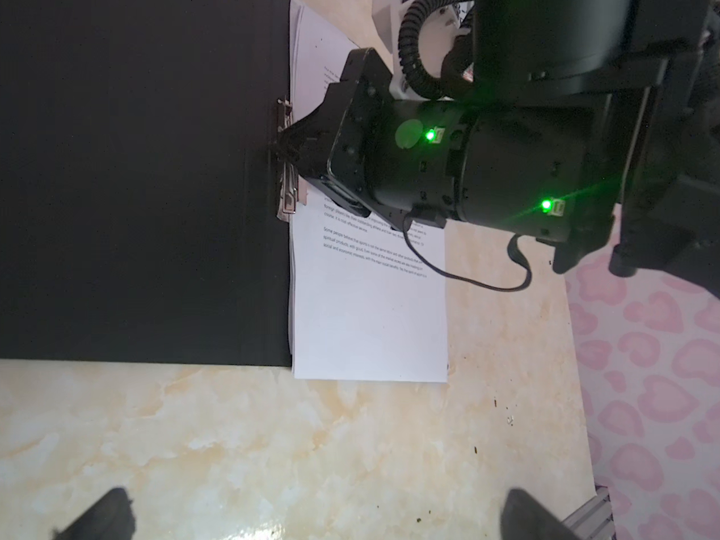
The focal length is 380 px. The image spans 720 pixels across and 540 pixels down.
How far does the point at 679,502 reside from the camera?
668 millimetres

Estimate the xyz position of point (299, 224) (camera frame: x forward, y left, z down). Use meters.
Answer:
(0.298, 0.049, -0.032)

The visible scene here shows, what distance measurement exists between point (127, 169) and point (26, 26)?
80mm

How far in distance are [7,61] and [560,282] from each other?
31.29 inches

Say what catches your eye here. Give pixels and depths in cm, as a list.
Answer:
- metal spine clip [286, 189]: 29.5 cm

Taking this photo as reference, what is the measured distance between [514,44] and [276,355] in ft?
0.682

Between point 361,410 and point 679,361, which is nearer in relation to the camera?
point 361,410

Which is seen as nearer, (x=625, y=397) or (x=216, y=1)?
(x=216, y=1)

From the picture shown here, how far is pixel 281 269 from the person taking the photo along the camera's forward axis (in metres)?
0.279

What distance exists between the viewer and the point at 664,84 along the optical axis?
14.4 cm

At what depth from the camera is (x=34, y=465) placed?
0.505 ft

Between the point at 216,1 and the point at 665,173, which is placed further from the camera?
the point at 216,1

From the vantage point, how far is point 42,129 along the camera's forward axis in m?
0.183

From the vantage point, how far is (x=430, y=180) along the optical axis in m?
0.201

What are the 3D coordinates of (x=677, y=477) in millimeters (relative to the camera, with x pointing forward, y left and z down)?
(675, -513, 319)

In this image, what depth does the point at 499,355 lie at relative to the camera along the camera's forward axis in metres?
0.513

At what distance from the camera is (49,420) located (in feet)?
0.530

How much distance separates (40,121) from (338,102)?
6.12 inches
